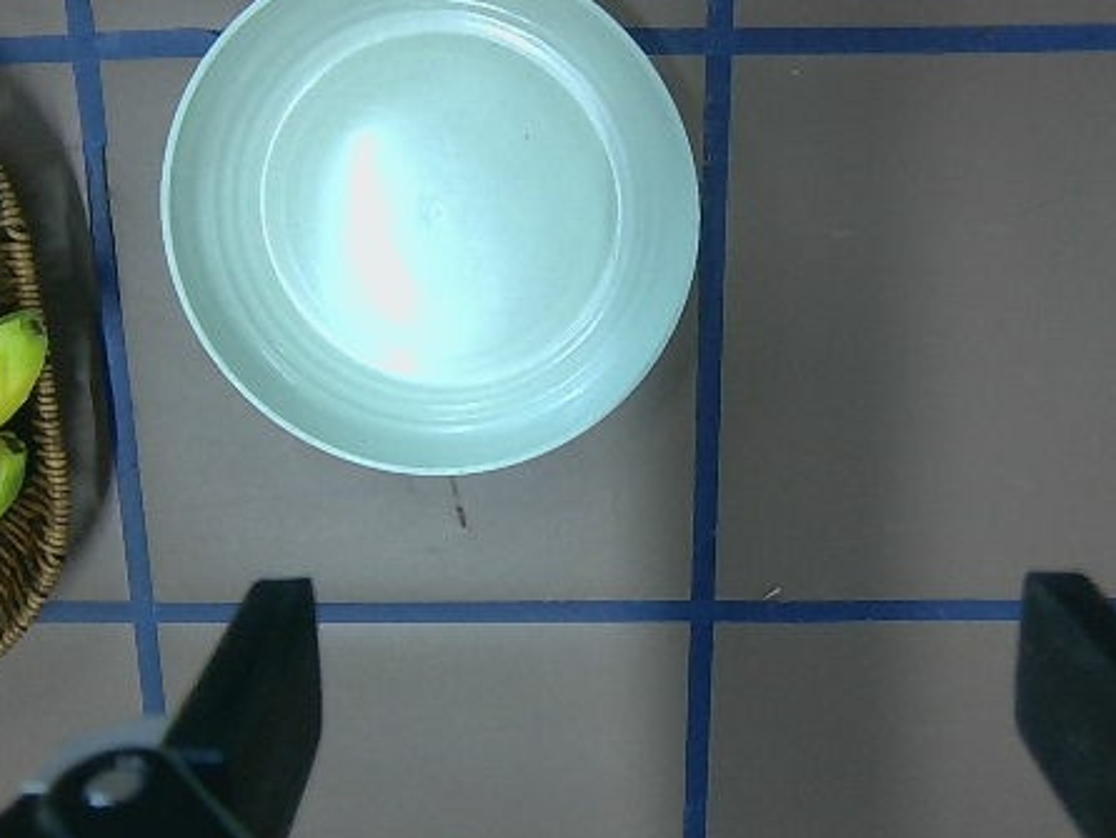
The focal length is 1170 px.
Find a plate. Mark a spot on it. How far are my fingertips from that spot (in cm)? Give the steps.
Where the fingertips would meet: at (666, 600), depth ≈ 15.9 cm
Plate: at (431, 176), depth ≈ 44.7 cm
Ahead = object depth - fingertip depth = 44.7 - 15.9 = 28.8 cm
Right of the fingertips ≈ -6.9 cm
Down from the fingertips ≈ -9.2 cm
Total distance = √(ahead² + right² + down²) = √(28.8² + (-6.9)² + (-9.2)²) = 31.0 cm
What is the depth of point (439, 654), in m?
0.507
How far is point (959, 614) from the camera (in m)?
0.501
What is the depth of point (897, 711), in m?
0.514
